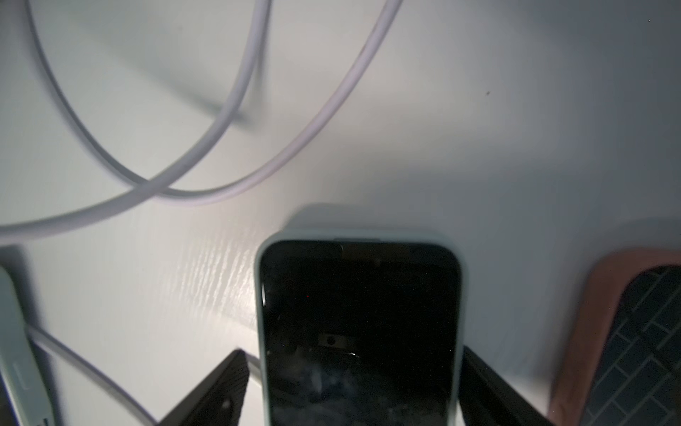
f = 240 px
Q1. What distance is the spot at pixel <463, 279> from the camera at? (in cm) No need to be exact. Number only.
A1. 8

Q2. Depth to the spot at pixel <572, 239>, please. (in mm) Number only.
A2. 80

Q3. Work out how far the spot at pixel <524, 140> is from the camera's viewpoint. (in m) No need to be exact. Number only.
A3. 0.08

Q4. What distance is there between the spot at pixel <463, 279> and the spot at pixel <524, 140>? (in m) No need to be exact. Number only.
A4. 0.05

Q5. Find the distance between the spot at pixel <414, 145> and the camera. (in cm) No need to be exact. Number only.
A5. 8

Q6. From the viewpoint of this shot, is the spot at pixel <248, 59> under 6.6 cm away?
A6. no

